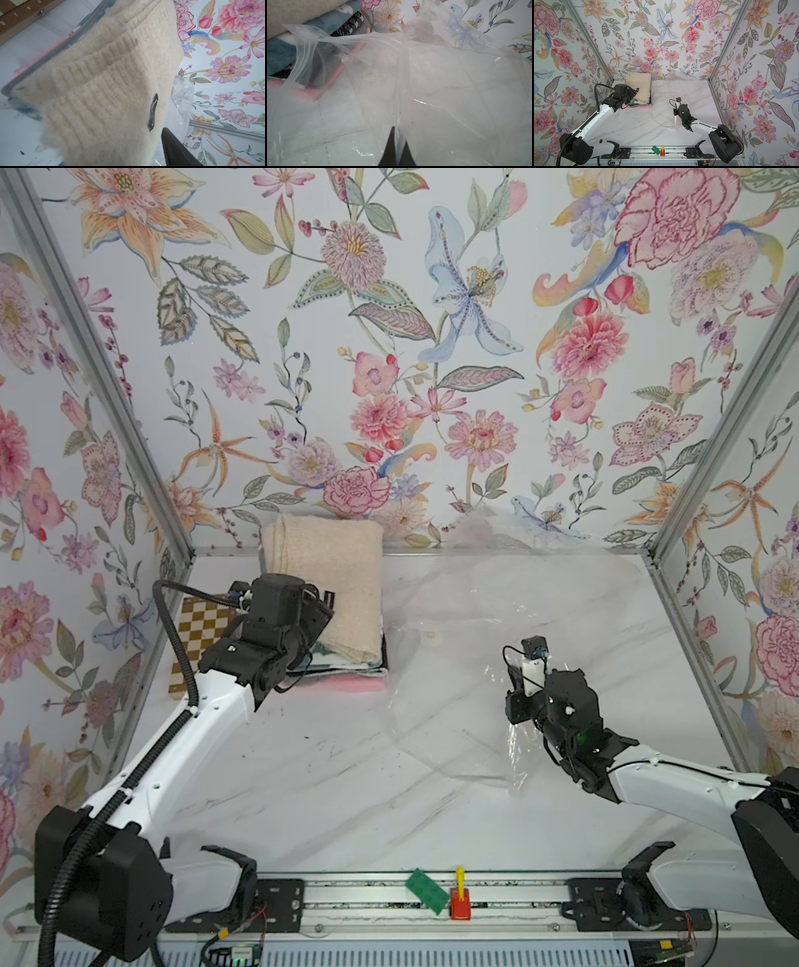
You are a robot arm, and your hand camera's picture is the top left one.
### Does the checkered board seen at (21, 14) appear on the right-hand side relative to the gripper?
no

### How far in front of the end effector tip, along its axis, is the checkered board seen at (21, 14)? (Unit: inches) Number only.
6

